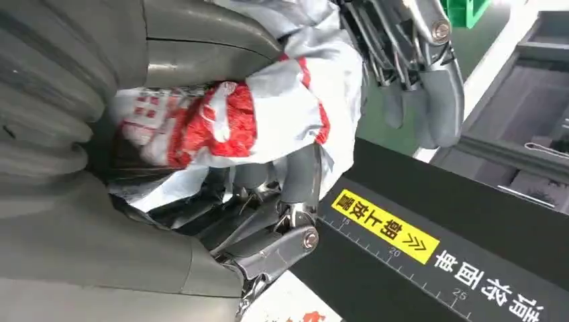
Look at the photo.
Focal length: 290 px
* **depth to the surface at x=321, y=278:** 27.6 cm
